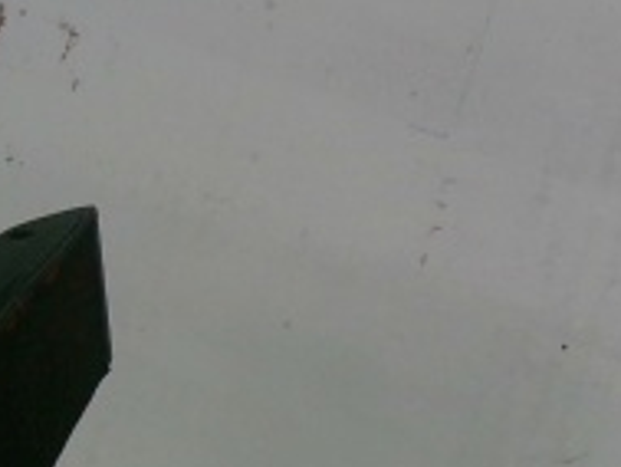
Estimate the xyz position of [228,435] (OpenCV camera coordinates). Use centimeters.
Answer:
(-3.1, 7.8, 28.3)

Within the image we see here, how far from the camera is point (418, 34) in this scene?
0.849 ft

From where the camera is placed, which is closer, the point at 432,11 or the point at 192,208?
the point at 432,11

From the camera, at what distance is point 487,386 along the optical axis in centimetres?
26.0

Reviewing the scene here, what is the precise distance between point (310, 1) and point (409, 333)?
0.130 metres

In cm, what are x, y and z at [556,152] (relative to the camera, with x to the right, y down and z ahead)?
(8.8, -2.9, 25.1)

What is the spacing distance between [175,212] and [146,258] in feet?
0.072

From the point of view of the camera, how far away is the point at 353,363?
0.270 m

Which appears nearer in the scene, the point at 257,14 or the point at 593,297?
the point at 593,297

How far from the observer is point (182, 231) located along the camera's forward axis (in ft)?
0.925

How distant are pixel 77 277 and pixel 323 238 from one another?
0.607 feet

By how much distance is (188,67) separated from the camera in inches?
10.95

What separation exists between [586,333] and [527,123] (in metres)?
0.078

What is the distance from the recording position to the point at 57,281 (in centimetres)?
8.3

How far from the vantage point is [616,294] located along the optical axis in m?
0.249

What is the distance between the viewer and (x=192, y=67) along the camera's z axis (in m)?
0.278

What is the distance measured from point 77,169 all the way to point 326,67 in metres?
0.109

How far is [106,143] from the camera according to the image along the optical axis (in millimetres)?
287

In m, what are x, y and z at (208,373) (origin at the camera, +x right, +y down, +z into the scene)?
(-0.039, 0.054, 0.283)

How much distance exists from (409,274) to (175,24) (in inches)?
5.22

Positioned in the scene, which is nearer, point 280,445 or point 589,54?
point 589,54
